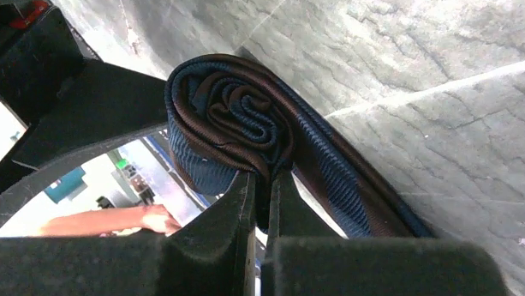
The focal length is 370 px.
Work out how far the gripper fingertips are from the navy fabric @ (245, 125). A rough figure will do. 2 centimetres
